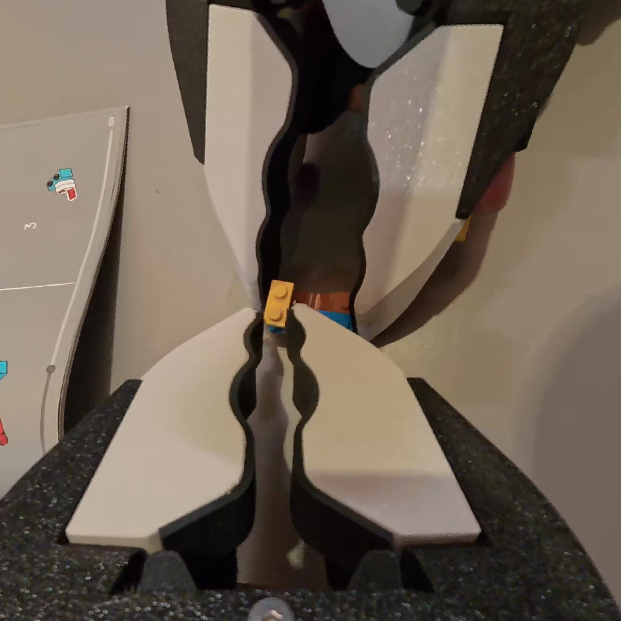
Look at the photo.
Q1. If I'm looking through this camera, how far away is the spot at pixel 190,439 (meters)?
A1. ~0.077 m

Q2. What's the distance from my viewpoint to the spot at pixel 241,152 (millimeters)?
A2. ~127 mm

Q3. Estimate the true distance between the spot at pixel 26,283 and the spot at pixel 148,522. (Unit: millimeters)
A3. ~140 mm

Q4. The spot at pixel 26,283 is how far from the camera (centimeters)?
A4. ~15.9 cm

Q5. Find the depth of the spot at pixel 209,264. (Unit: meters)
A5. ~0.173 m

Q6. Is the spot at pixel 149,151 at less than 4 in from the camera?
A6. No

